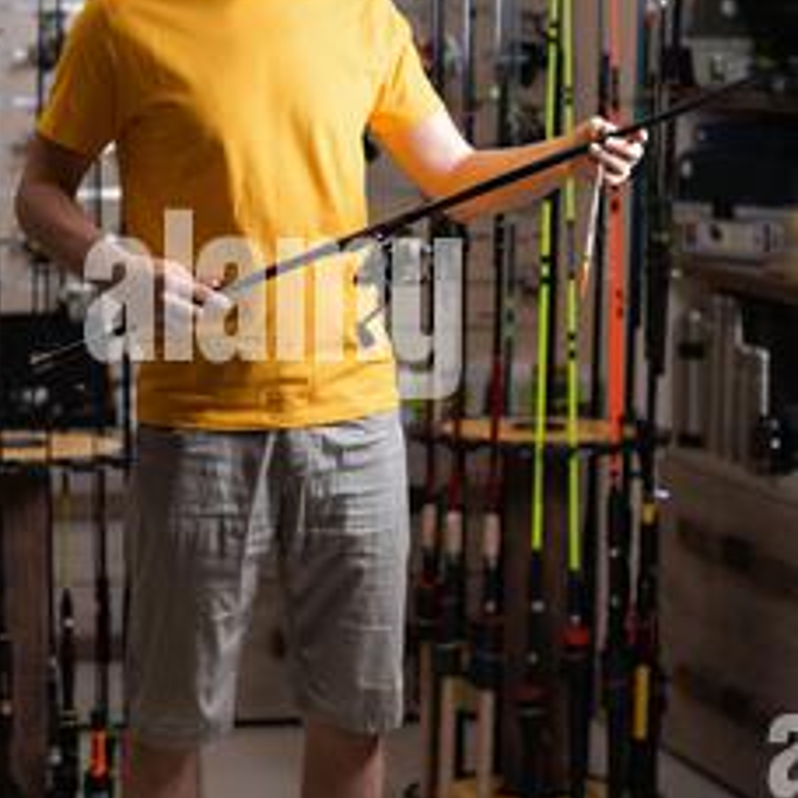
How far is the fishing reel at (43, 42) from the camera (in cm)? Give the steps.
Endpoints: (60, 9), (36, 72)
Real span: about 13.1 cm
Span in the image = sqrt((60 - 36)^2 + (72 - 9)^2) = 67 px
Focal length: about 3080 px
Depth = focal length * real span / span in the image = 3080 * 13.1 / 67 = 602.2 cm
